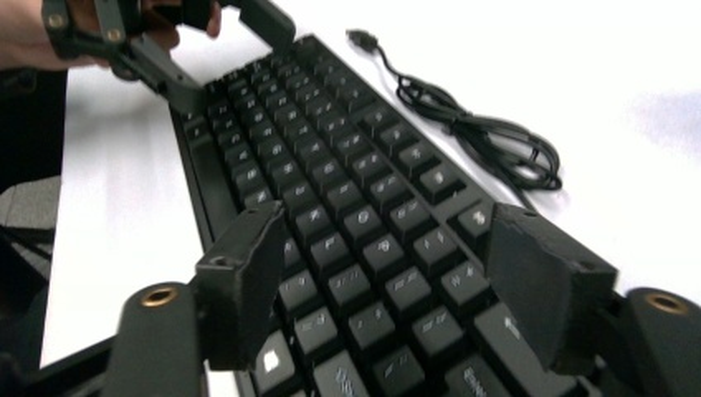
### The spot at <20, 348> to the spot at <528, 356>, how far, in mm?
Approximately 321 mm.

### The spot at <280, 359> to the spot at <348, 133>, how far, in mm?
Approximately 122 mm.

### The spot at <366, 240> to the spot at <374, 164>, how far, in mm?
Approximately 43 mm.

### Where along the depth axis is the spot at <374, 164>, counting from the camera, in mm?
It's roughly 181 mm from the lens.

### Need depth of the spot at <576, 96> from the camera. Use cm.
That's 21.3 cm.

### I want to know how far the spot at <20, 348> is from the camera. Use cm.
It's roughly 24.9 cm from the lens.

